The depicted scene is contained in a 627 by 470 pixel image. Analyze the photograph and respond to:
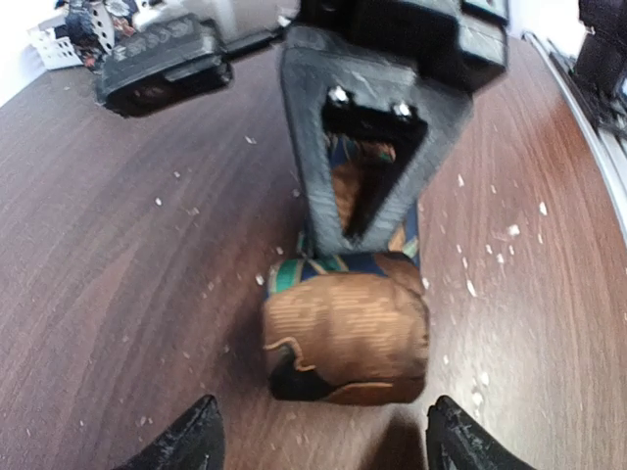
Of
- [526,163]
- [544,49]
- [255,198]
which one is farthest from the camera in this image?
[544,49]

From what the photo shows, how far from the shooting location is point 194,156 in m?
0.19

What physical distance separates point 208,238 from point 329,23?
4.19 inches

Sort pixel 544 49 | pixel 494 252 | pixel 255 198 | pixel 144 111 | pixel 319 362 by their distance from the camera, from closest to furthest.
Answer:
pixel 319 362
pixel 144 111
pixel 494 252
pixel 255 198
pixel 544 49

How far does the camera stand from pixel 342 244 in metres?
0.11

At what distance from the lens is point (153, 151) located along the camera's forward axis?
19.1 centimetres

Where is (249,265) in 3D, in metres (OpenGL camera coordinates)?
(-0.031, -0.009, -0.140)

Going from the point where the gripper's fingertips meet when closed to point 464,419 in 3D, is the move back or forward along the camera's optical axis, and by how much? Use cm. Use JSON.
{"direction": "back", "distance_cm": 1.9}

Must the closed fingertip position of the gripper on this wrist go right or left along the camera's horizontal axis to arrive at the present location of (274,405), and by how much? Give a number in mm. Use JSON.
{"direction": "left", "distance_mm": 18}

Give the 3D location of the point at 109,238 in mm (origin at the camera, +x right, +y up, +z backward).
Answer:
(-112, 4, -150)

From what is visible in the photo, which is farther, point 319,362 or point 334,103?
point 334,103

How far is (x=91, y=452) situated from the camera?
8.9cm

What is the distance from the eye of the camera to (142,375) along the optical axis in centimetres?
11.0

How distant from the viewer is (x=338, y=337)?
71 millimetres

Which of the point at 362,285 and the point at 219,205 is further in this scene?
the point at 219,205

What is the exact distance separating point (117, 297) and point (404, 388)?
0.13 meters

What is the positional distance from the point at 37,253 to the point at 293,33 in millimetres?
182

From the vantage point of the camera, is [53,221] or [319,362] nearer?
[319,362]

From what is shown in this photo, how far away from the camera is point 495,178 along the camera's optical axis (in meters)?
0.17

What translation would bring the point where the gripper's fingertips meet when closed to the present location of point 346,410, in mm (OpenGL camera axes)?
(8, -5, -12)

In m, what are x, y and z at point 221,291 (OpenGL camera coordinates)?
(-0.042, -0.019, -0.133)

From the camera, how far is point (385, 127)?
0.359ft

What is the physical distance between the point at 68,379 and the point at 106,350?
0.97 inches

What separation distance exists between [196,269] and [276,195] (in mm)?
55

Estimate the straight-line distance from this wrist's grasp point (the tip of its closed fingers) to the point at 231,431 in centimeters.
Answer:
3.6

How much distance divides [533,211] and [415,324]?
138 mm

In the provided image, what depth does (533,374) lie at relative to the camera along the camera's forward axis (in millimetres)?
108
